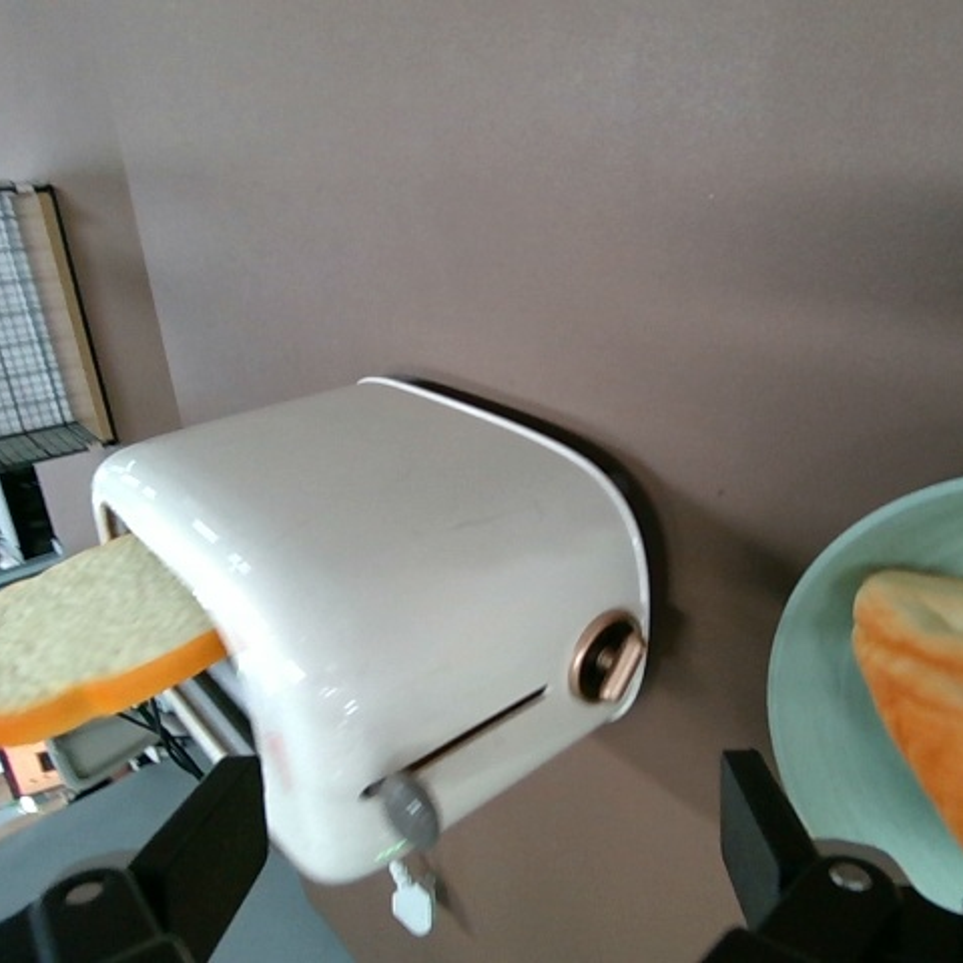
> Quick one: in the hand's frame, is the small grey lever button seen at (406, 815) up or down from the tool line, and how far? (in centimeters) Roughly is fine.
5 cm down.
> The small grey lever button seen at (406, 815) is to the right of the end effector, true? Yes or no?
No.
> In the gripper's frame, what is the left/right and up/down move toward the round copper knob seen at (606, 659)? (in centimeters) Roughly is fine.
3 cm right / 3 cm down.
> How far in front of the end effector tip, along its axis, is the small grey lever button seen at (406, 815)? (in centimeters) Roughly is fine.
Around 6 cm.
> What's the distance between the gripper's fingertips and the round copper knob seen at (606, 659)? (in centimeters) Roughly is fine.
Around 14 cm.
